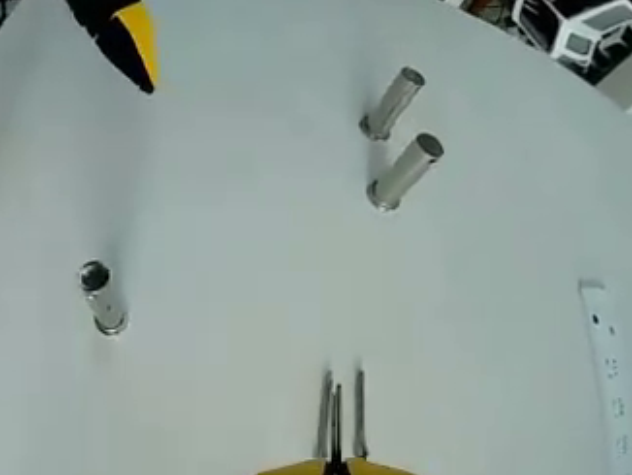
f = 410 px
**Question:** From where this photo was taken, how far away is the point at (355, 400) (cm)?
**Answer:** 22.4 centimeters.

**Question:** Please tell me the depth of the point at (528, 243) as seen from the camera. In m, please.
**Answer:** 0.344 meters.

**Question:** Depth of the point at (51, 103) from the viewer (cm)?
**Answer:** 24.0 centimeters.

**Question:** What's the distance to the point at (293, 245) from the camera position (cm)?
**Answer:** 25.6 centimeters.

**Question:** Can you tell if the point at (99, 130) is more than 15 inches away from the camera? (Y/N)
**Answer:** N.

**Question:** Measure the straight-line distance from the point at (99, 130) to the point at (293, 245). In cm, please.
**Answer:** 15.4 centimeters.

